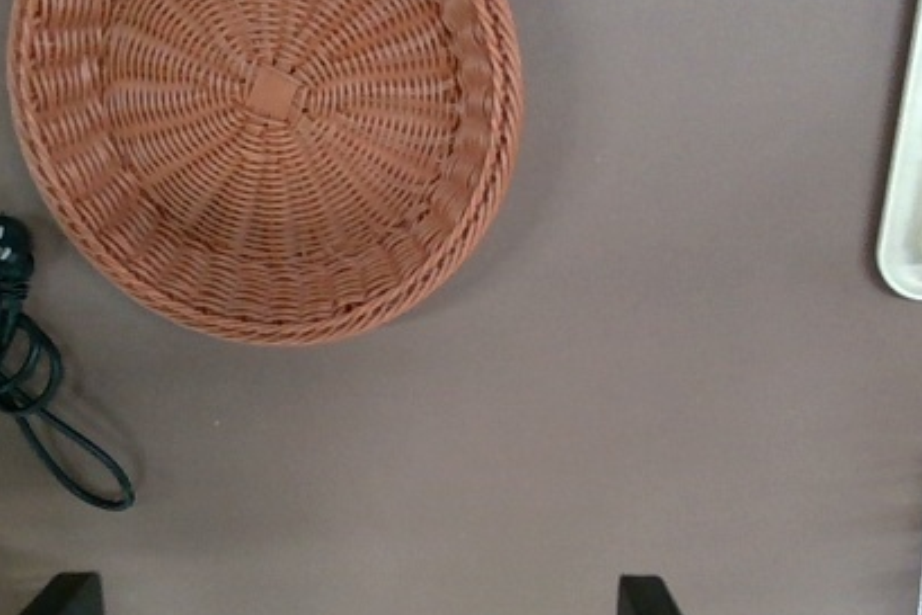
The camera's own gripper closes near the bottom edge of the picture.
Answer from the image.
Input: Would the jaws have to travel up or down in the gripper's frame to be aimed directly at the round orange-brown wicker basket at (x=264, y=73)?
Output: up
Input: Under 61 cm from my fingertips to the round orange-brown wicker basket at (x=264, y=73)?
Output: yes
